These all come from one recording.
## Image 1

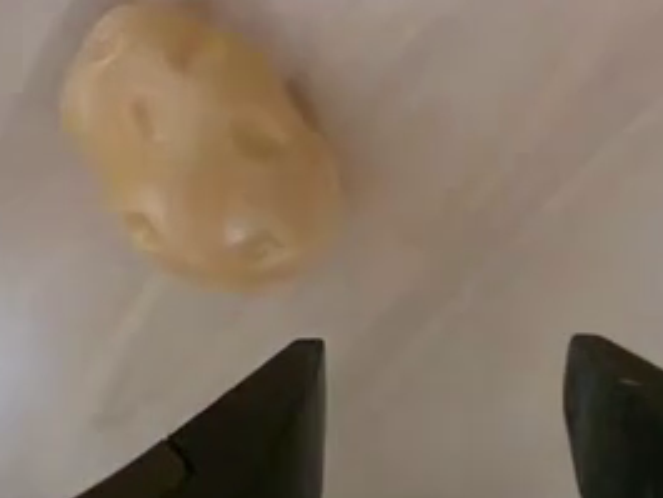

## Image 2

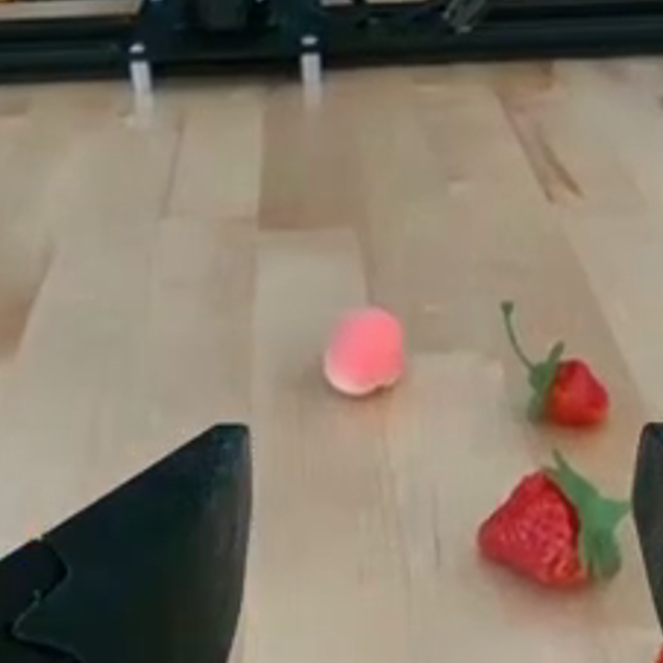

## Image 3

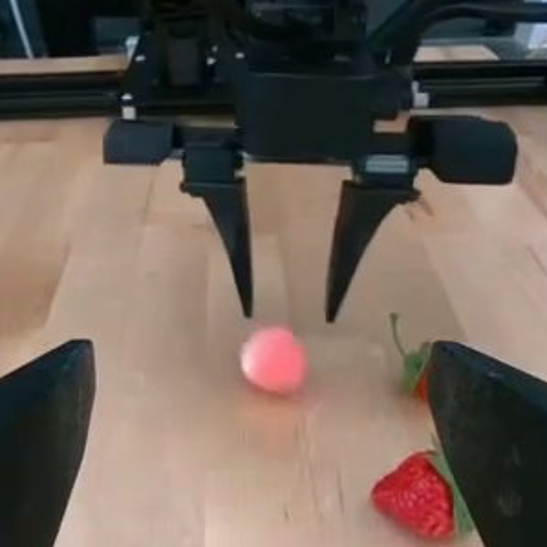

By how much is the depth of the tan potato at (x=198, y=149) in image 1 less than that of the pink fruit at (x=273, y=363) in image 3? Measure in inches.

6 inches.

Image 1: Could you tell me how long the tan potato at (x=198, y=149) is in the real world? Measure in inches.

2 inches.

